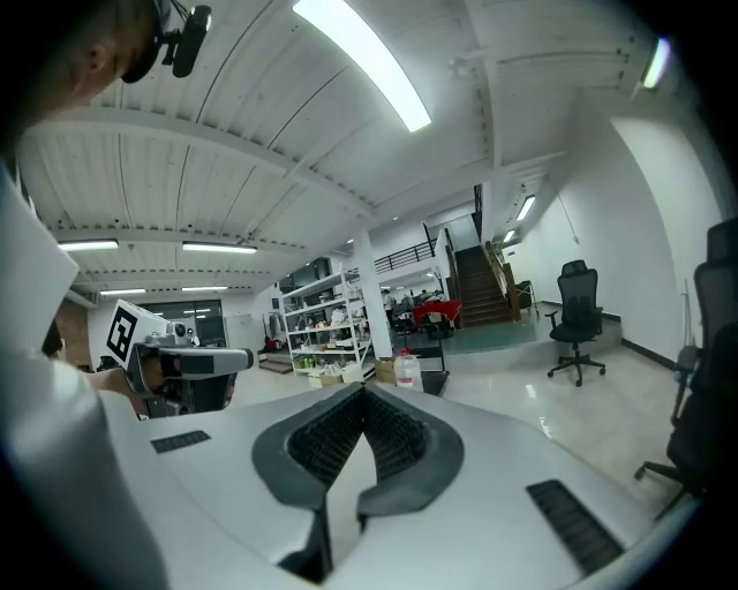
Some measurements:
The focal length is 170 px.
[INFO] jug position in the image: (406, 370)
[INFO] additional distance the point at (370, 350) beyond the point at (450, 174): 4 ft
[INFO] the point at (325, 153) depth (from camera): 5 ft
